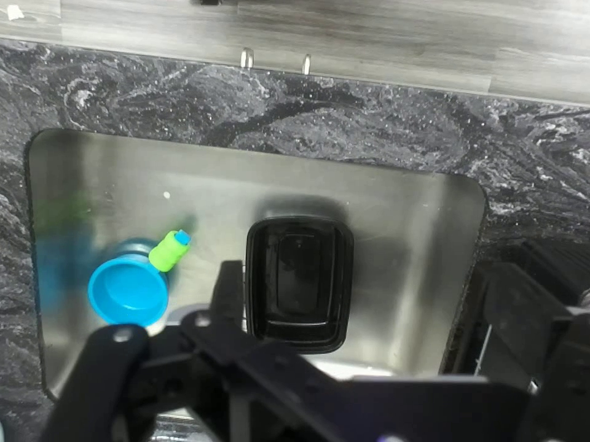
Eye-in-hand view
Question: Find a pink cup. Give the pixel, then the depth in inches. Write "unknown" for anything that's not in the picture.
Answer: unknown

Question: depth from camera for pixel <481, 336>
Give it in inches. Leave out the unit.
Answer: 20.4

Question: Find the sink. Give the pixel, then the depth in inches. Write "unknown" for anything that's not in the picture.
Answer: <199, 177>, 25.4 inches

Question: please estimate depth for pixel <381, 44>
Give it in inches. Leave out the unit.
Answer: 44.2

